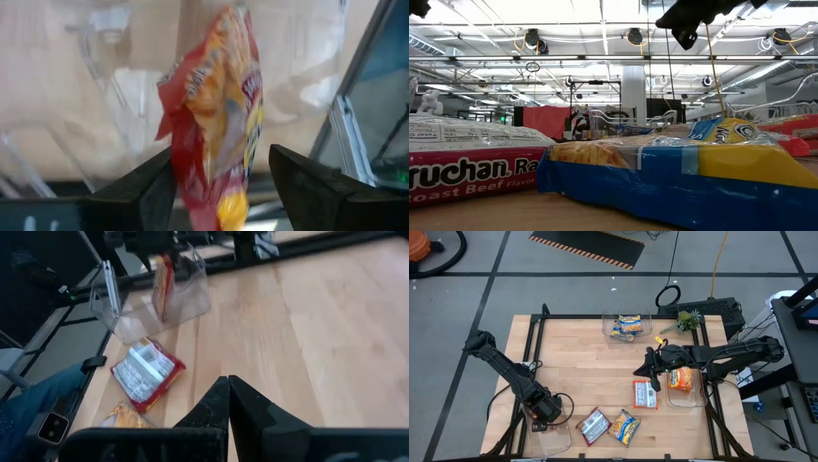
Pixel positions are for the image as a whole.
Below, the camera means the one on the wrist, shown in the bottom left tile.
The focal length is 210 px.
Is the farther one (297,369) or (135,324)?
(135,324)

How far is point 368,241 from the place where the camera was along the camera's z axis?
500mm

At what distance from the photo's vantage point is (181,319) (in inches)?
18.83

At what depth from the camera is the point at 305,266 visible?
506 mm

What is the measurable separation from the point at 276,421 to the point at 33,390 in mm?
858

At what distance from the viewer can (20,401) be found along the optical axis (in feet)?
2.196

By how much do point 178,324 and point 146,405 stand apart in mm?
202

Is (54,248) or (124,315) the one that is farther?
(54,248)

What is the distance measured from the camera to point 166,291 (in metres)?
0.418

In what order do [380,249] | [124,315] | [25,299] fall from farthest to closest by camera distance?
1. [25,299]
2. [380,249]
3. [124,315]

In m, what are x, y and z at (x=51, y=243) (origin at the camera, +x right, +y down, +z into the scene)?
(-1.808, -1.217, 2.492)

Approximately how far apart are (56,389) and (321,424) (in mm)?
723

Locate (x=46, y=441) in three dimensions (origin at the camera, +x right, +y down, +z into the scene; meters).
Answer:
(-0.249, 0.150, 0.332)

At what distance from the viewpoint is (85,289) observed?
688mm

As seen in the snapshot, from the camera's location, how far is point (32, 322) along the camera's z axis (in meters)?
2.178

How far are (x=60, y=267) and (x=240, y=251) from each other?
111.97 inches

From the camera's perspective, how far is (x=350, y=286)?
0.426 m

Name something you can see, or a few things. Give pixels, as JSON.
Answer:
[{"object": "bin", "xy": [143, 303]}]
